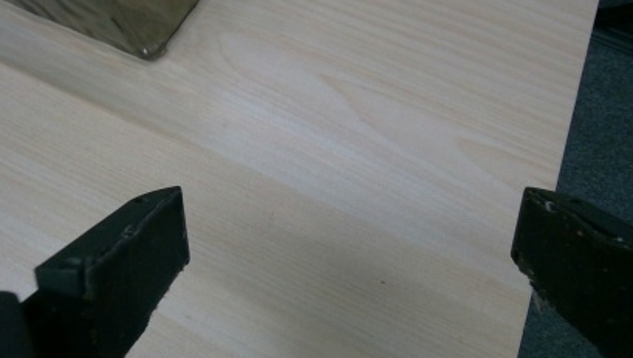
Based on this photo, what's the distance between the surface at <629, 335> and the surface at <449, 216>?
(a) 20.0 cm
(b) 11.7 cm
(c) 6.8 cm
b
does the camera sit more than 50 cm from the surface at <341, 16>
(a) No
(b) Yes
a
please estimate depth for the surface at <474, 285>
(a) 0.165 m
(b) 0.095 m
a
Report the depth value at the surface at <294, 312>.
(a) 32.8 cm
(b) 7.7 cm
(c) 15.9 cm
c
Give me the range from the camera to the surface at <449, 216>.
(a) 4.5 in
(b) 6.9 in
b
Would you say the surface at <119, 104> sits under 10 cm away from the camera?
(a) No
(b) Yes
a
